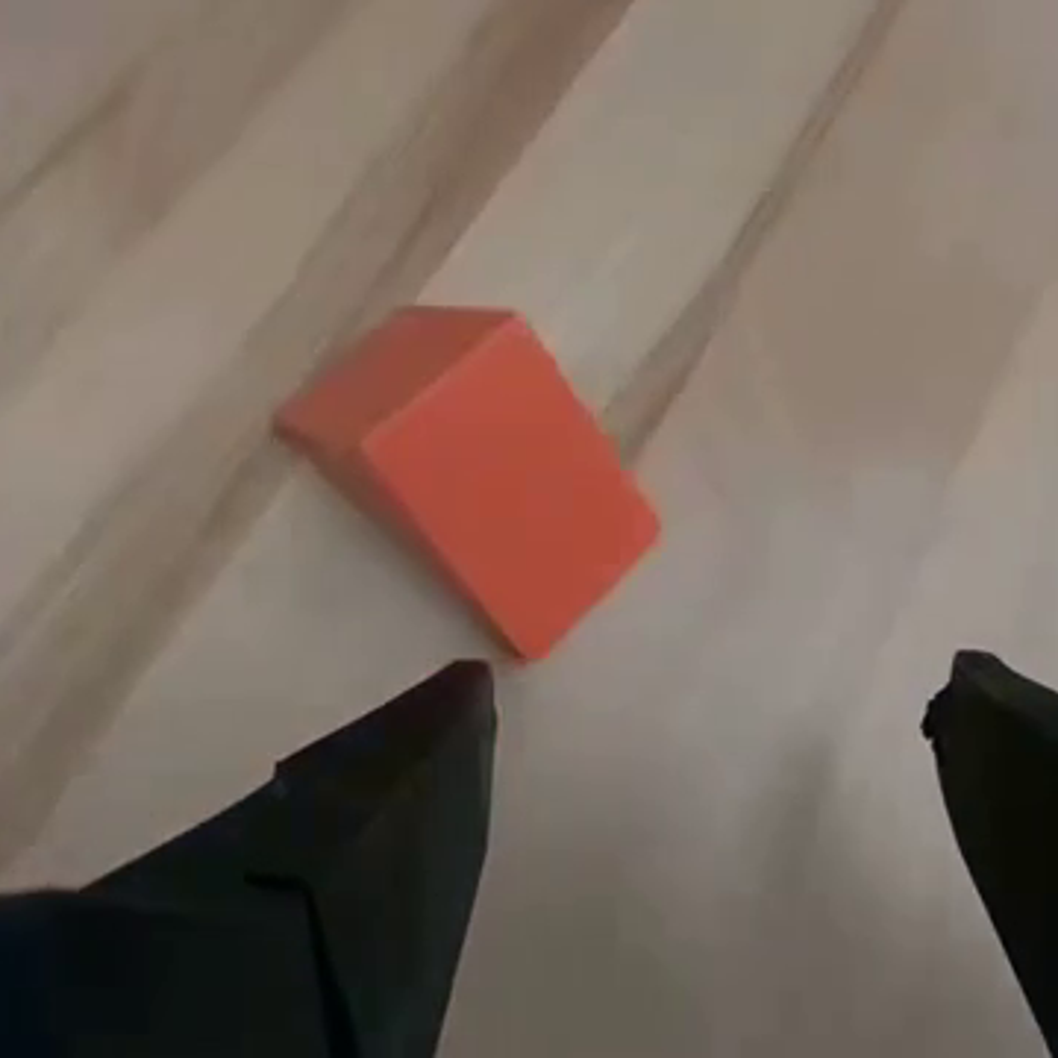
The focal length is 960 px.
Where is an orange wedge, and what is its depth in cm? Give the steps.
Location: (477, 474)
Opposite edges: (406, 539), (564, 377)
Size in pixels = √((564 - 406)² + (539 - 377)²) = 226 px
Actual size ≈ 3.1 cm
Depth = focal length · actual size / size in pixels = 960 · 3.1 / 226 = 13.2 cm
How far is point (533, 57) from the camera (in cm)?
18.5
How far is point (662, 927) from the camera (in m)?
0.13
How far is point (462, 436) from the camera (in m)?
0.13
